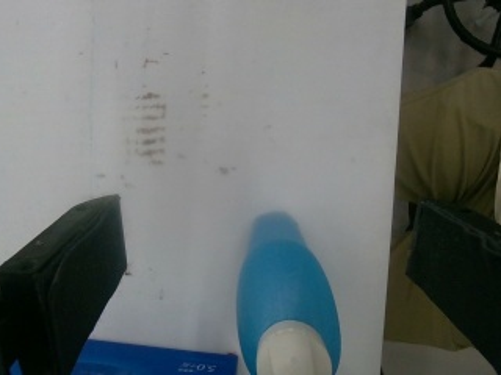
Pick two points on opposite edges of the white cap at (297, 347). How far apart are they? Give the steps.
Real size ≈ 2.9 cm
Endpoints: (259, 347), (324, 347)
Apparent size = 324 - 259 = 65 px
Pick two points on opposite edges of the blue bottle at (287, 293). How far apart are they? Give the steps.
Real size ≈ 5.3 cm
Endpoints: (238, 293), (332, 293)
Apparent size = 332 - 238 = 94 px
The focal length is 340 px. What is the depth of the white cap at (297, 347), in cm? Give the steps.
Distance from the camera = focal length × real size / apparent size = 340 × 2.9 / 65 = 15.2 cm
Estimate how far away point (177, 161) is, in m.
0.339
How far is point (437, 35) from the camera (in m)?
0.920
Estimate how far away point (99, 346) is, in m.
0.345
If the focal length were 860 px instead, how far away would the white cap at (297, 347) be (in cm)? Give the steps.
Distance from the camera = focal length × real size / apparent size = 860 × 2.9 / 65 = 38.4 cm
